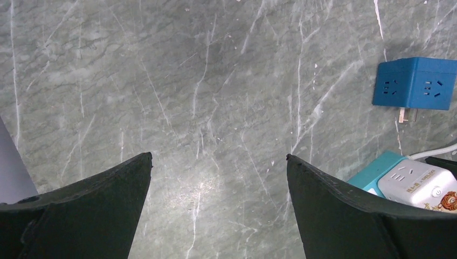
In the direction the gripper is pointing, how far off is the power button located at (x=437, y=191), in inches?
1.3 inches
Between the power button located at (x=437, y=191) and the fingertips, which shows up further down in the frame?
the power button located at (x=437, y=191)
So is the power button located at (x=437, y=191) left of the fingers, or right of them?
right
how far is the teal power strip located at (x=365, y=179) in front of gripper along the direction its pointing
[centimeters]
7.3 centimeters
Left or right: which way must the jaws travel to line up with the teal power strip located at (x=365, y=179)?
right
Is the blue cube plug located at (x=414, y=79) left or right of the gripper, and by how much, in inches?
right by 8.7 inches
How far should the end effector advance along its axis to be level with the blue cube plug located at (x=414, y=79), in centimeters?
13.7 centimeters
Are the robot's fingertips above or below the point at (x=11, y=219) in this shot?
above
